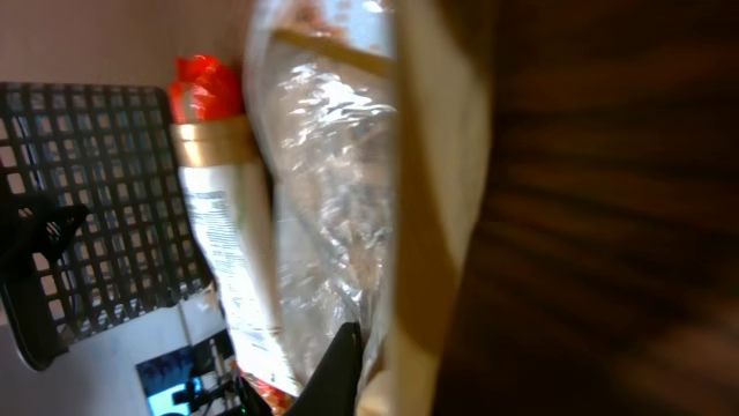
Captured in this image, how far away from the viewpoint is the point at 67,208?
1.714ft

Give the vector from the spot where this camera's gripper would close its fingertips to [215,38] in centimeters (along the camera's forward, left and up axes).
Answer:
(22.3, 12.8, 17.8)

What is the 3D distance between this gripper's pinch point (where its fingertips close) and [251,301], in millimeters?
174

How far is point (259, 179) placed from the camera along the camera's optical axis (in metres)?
0.228

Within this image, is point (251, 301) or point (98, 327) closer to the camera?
point (251, 301)

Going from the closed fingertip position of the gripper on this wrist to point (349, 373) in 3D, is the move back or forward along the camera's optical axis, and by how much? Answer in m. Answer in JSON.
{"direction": "back", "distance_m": 0.027}

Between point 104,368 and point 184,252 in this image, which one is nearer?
point 184,252

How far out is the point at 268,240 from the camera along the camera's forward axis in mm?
235

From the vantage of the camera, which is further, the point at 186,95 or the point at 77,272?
the point at 77,272

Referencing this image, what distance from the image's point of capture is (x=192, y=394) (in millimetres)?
2473

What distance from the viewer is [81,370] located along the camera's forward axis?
2.983 meters

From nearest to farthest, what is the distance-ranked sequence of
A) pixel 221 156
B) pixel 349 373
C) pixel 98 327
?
pixel 349 373, pixel 221 156, pixel 98 327

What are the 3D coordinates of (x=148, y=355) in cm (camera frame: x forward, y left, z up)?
(318.2, 186.7, -127.4)

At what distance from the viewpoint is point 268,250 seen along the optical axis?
236 mm

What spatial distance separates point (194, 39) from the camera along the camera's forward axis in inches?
16.43

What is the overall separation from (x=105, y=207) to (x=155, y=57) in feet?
1.673

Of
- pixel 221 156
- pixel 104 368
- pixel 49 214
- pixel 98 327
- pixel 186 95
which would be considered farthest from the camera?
pixel 104 368

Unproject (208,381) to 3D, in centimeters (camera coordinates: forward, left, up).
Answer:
(254.5, 108.0, -119.9)

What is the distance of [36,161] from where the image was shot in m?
0.504

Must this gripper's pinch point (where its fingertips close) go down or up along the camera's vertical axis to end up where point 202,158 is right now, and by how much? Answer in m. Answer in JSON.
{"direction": "up", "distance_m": 0.063}

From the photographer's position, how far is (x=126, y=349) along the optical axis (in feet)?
10.477

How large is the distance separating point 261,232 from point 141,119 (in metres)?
0.468

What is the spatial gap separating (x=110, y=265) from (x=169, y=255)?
0.081 meters

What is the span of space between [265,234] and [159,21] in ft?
2.409

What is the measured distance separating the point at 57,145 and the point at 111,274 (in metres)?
0.200

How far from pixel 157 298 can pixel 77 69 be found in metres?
0.565

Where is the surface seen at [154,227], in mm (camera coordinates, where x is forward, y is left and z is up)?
(592, 337, -32)
